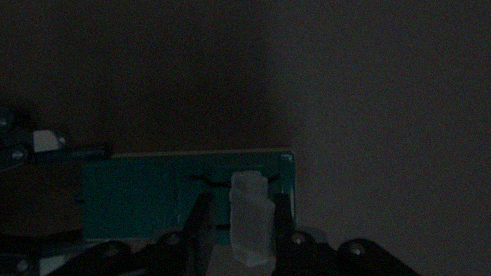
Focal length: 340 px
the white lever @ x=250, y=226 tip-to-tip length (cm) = 4.0
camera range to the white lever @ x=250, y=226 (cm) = 14.4
